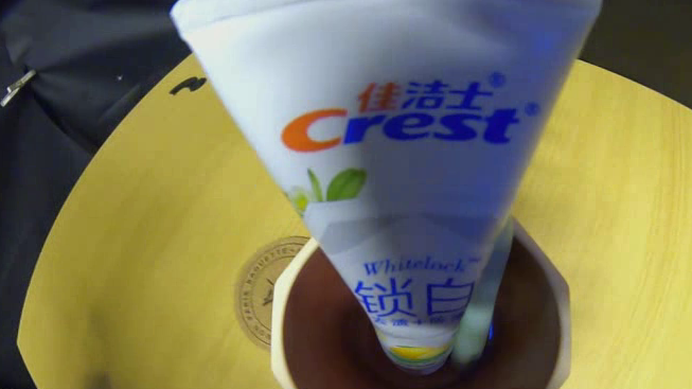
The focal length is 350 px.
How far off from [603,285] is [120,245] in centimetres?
46.1

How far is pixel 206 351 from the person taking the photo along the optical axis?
0.229 m

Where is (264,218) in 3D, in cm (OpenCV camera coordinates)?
(-6.7, 2.1, 27.4)

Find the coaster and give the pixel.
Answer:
[261,293]

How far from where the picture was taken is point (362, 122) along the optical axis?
42mm

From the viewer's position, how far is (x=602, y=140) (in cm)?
22.4

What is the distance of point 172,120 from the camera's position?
0.418m

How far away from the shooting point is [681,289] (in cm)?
14.2

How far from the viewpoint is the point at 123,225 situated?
1.127ft

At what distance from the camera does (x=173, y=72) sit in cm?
51.8

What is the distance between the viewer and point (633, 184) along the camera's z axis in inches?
7.70

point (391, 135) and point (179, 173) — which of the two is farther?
point (179, 173)

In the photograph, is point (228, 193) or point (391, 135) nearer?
point (391, 135)

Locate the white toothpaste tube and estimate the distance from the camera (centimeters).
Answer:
[400, 127], 4.2 centimeters

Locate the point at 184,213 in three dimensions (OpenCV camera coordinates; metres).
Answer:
(-0.160, 0.014, 0.311)

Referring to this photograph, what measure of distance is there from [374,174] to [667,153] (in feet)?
1.026

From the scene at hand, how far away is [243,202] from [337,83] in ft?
0.880

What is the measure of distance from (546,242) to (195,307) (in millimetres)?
277

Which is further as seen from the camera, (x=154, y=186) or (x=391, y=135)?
(x=154, y=186)
